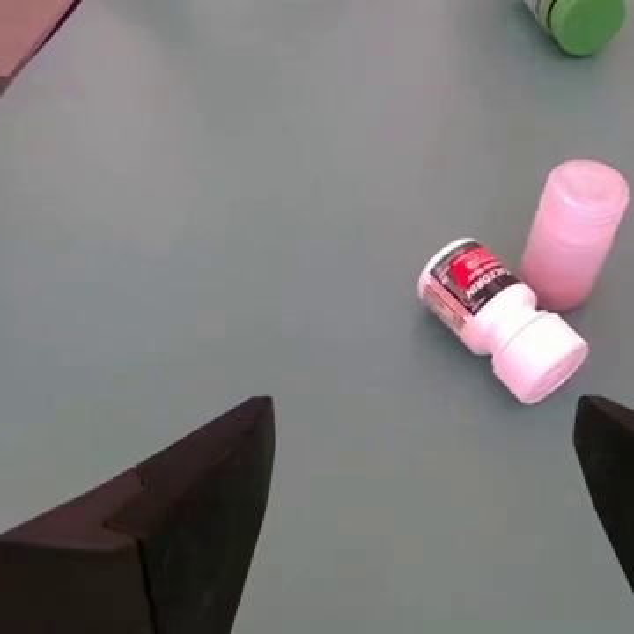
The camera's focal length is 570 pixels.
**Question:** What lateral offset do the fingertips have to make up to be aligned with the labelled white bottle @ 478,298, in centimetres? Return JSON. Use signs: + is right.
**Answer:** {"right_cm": 3.2}

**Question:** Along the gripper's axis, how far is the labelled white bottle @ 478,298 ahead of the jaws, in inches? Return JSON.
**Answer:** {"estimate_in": 4.5}

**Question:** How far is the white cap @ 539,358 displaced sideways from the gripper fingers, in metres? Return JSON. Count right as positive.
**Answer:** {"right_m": 0.052}

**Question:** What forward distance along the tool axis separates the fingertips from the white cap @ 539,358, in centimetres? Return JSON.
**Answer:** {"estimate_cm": 9.4}

